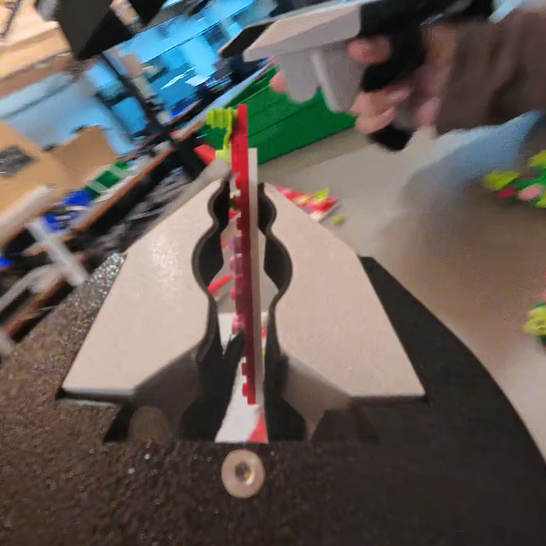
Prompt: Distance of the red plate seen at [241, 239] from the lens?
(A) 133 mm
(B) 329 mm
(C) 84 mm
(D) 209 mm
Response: A

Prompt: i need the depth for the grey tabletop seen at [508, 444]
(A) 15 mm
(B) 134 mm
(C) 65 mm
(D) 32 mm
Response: C

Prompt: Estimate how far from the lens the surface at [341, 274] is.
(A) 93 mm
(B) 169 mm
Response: A

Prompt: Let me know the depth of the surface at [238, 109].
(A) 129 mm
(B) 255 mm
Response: A

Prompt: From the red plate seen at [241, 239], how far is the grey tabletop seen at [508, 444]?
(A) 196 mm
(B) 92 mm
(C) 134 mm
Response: B

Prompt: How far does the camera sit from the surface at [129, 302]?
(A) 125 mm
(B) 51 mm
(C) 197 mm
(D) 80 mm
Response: D

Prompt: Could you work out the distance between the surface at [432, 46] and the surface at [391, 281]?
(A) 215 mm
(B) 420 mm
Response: A

